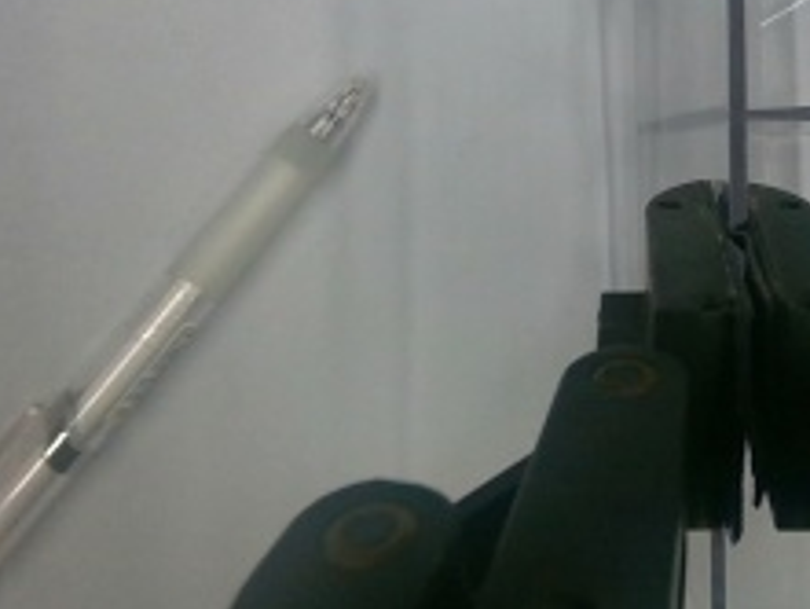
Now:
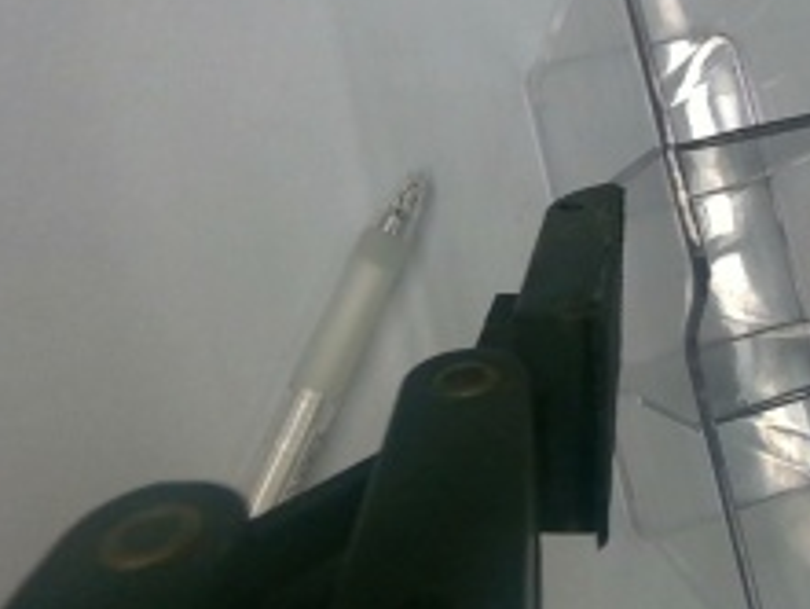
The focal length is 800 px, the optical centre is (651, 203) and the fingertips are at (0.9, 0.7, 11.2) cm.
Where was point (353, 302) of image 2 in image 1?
[259, 200]
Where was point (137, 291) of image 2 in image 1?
[18, 128]
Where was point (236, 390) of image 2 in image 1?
[104, 259]
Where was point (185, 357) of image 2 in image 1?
[56, 213]
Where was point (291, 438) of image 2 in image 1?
[156, 328]
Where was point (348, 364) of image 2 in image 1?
[238, 263]
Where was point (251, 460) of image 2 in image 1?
[103, 342]
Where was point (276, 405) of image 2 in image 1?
[148, 288]
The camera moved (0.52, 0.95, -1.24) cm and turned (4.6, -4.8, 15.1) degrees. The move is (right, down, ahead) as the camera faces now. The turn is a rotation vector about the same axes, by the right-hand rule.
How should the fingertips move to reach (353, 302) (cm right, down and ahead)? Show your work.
Match in image 1: (259, 200)
Lens distortion: small
Corrected for the turn = (259, 200) rotated by (-4.6, 4.8, -15.1) degrees = (356, 354)
Parallax in y = 354 - 302 = 52 px
Pixels from centre = 354 - 203 = 151 px
Depth = (focal length * move down - pixels from centre * move ahead) / parallax = (800 * 0.95 - 151 * (-1.24)) / 52 = (760 - (-187.24)) / 52 = 947.24 / 52 = 18.2 cm
Right of the camera = (x - centre x) * depth / focal length = (353 - 651) * 18.2 / 800 = -6.8 cm
Down from the camera = (y - centre y) * depth / focal length = (302 - 203) * 18.2 / 800 = 2.3 cm
From the fingertips = (right, down, depth) - fingertips = (-6.8, 2.3, 18.2) - (0.9, 0.7, 11.2) = (-7.7, 1.6, 7.0) cm
Between the fingers? no
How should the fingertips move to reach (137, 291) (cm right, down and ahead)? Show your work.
Match in image 1: (18, 128)
Lens distortion: small
Corrected for the turn = (18, 128) rotated by (-4.6, 4.8, -15.1) degrees = (128, 344)
Parallax in y = 344 - 291 = 53 px
Pixels from centre = 344 - 203 = 141 px
Depth = (focal length * move down - pixels from centre * move ahead) / parallax = (800 * 0.95 - 141 * (-1.24)) / 53 = (760 - (-174.84)) / 53 = 934.84 / 53 = 17.6 cm
Right of the camera = (x - centre x) * depth / focal length = (137 - 651) * 17.6 / 800 = -11.3 cm
Down from the camera = (y - centre y) * depth / focal length = (291 - 203) * 17.6 / 800 = 1.9 cm
From the fingertips = (right, down, depth) - fingertips = (-11.3, 1.9, 17.6) - (0.9, 0.7, 11.2) = (-12.2, 1.2, 6.4) cm
Between the fingers? no
